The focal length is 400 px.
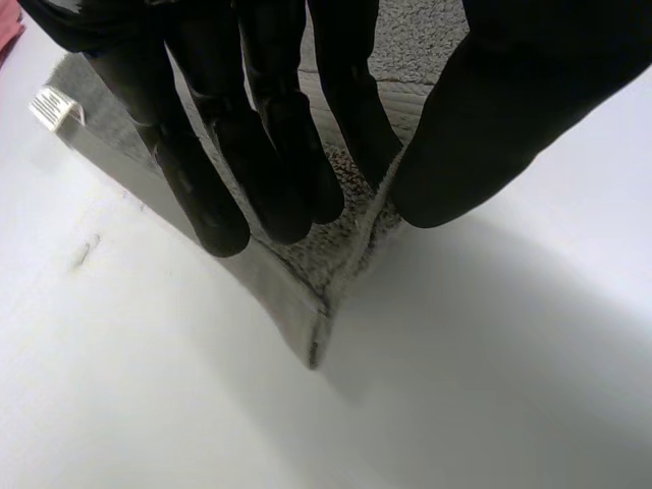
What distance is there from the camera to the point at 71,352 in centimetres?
22.9

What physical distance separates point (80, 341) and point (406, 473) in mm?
194

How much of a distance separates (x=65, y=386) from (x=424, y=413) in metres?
0.198

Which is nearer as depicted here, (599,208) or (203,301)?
(599,208)

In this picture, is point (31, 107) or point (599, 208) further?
point (31, 107)

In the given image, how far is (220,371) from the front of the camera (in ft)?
0.610

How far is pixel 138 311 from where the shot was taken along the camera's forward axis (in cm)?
22.1

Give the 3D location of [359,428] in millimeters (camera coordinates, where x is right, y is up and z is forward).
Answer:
(12, -69, 151)

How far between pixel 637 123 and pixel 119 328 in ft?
0.867

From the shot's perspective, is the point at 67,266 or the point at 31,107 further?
the point at 31,107

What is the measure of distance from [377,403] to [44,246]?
10.25 inches

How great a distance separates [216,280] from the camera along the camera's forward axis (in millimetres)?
207

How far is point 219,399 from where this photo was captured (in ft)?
0.588

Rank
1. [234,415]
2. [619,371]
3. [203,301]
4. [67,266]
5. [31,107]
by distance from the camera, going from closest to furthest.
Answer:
[619,371]
[234,415]
[203,301]
[67,266]
[31,107]

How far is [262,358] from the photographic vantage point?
0.178 metres

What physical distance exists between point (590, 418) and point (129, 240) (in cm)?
24.7

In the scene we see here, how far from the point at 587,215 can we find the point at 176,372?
0.194 m

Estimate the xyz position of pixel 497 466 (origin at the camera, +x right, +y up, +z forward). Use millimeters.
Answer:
(59, -76, 137)

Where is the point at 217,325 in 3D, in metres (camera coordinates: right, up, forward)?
(-0.054, -0.038, 0.197)

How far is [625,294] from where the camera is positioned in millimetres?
144

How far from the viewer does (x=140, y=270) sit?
0.765 feet

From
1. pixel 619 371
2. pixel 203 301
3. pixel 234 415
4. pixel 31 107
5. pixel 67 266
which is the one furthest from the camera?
pixel 31 107

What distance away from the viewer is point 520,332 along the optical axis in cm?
14.9
